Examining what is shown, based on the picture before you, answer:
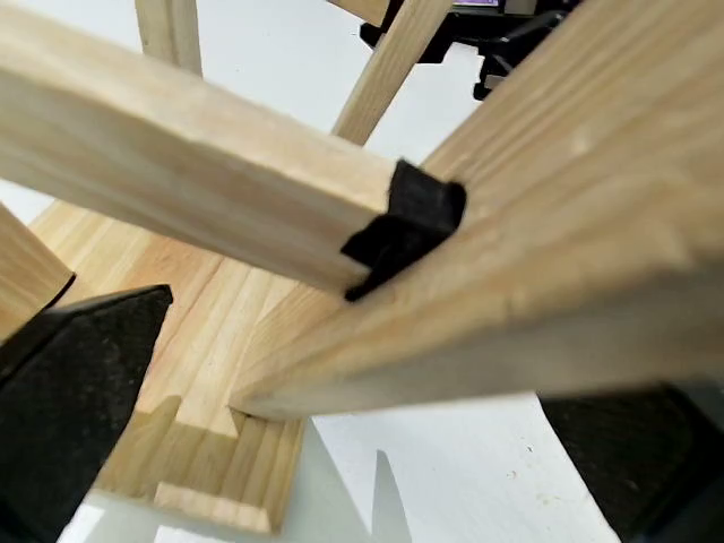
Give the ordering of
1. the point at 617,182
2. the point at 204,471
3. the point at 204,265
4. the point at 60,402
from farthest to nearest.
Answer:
the point at 204,265
the point at 204,471
the point at 60,402
the point at 617,182

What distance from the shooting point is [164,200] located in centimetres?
5.6

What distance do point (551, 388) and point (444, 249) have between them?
26mm

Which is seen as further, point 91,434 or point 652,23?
point 91,434

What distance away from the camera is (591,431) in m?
0.07

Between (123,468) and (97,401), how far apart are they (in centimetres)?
8.9

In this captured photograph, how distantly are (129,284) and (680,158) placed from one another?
0.17 meters

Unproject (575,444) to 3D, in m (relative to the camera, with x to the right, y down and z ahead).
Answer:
(0.044, 0.032, 0.070)

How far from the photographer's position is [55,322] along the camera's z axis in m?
0.06

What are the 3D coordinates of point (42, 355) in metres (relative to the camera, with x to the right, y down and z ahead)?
(-0.049, 0.010, 0.052)

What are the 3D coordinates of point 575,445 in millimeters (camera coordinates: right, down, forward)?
(44, 32, 71)

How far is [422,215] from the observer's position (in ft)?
0.17

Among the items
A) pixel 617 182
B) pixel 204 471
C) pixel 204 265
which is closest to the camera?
pixel 617 182

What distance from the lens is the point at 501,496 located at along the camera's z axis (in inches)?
6.51

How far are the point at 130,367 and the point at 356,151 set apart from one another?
0.221 ft

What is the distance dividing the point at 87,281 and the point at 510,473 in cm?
22.1

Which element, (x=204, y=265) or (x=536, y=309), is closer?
(x=536, y=309)

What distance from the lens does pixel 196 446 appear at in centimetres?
14.1

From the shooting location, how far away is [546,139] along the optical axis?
0.146 feet

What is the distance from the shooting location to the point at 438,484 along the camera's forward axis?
159 millimetres

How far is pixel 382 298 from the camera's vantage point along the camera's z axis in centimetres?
6.4

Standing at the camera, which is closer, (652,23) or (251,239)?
(652,23)

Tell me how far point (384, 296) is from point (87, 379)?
0.06m
